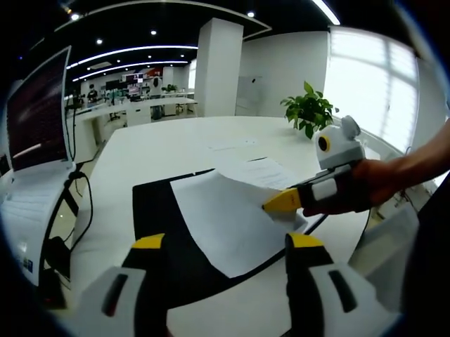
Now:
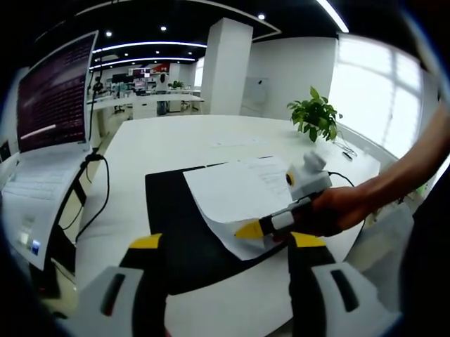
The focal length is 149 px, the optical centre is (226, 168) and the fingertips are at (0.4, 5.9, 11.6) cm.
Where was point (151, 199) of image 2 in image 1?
[138, 211]
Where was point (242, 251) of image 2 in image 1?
[237, 264]
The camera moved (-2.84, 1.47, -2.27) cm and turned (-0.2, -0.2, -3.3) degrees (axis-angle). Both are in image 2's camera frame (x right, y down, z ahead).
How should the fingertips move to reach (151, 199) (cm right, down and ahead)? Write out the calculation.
In image 1: (138, 211)
Lens distortion: too large to triangulate
Depth by eye ≈ 30.6 cm
Right of the camera ≈ -17.4 cm
Down from the camera ≈ 7.1 cm
Offset = (right, down, depth) − fingertips = (-17.4, 7.1, 30.6) − (0.4, 5.9, 11.6) = (-17.8, 1.2, 19.0) cm
Between the fingers? no
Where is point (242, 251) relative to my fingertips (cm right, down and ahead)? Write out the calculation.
In image 1: (237, 264)
Lens distortion: too large to triangulate
Depth by eye ≈ 22.8 cm
Right of the camera ≈ 2.7 cm
Down from the camera ≈ 14.5 cm
Offset = (right, down, depth) − fingertips = (2.7, 14.5, 22.8) − (0.4, 5.9, 11.6) = (2.3, 8.6, 11.2) cm
Between the fingers? no
